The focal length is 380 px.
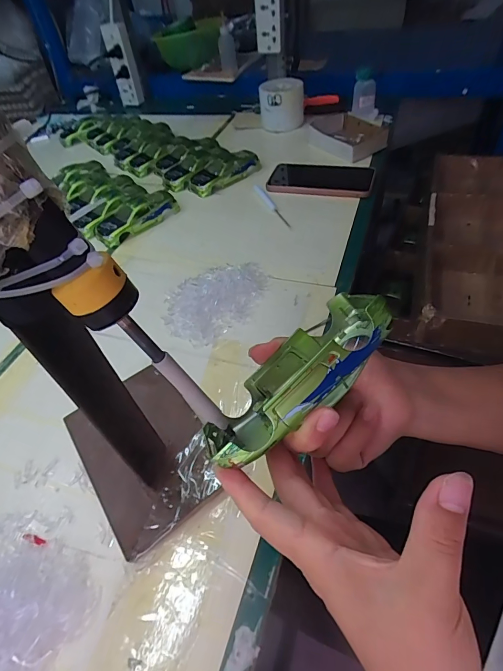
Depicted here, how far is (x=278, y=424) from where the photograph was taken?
0.203 metres

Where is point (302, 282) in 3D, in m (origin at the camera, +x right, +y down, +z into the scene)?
(0.061, -0.062, 0.451)

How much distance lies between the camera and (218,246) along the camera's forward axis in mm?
511

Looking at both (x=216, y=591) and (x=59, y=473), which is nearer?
(x=216, y=591)

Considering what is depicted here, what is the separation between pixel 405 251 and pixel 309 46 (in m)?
0.459

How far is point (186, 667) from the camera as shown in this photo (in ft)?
0.777

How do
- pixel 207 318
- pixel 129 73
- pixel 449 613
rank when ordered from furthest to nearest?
pixel 129 73, pixel 207 318, pixel 449 613

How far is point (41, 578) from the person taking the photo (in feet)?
0.891

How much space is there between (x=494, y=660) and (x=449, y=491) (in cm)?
32.4

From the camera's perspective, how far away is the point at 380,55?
70.3cm

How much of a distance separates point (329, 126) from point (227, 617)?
0.716 metres

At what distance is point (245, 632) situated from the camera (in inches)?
9.68

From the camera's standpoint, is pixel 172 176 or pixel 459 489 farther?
pixel 172 176

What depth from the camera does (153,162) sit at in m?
0.660

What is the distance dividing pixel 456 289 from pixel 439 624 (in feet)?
1.586

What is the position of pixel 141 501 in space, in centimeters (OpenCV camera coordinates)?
(-8.5, 12.8, 29.5)

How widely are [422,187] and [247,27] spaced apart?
574 mm

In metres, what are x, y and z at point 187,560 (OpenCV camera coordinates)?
(-0.046, 0.162, 0.275)

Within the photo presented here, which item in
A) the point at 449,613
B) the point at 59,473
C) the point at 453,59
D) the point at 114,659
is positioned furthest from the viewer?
the point at 453,59

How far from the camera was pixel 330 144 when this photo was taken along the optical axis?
0.656 m

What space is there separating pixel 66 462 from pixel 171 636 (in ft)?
0.534

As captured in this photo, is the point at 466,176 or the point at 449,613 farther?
the point at 466,176

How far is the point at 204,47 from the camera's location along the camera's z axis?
796 mm
